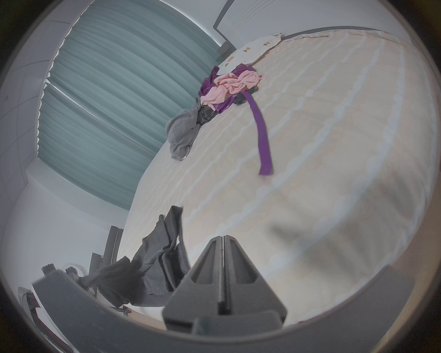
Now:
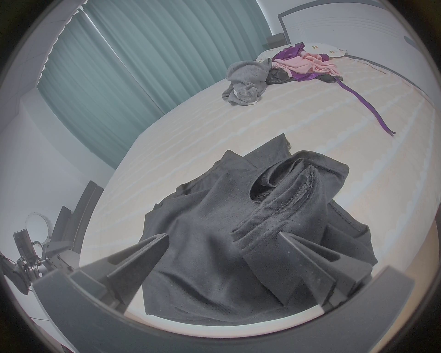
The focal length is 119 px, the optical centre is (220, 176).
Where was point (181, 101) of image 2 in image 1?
[165, 139]
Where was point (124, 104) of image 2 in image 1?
[120, 155]
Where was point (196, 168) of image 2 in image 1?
[154, 224]
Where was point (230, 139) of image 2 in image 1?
[166, 201]
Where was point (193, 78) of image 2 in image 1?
[168, 116]
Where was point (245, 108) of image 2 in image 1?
[179, 164]
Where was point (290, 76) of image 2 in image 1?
[214, 110]
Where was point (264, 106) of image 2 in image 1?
[187, 161]
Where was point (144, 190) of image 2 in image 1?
[138, 237]
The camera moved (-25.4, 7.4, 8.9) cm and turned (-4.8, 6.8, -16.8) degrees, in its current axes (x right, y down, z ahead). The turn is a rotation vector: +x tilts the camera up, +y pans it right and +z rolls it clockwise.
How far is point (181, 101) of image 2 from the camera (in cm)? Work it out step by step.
In image 1: (165, 139)
Lens distortion: too large to triangulate
Depth by eye ≈ 135.6 cm
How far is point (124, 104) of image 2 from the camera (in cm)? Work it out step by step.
In image 1: (120, 155)
Lens distortion: too large to triangulate
Depth by eye ≈ 119.0 cm
